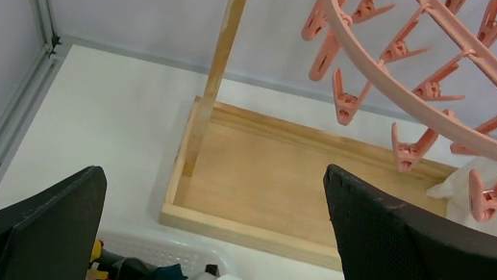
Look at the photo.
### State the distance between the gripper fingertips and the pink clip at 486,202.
247 mm

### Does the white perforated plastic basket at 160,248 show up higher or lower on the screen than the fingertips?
lower

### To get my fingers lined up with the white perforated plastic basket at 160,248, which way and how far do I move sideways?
66 mm left

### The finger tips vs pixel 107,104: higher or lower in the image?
lower

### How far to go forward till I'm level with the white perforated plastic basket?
112 mm

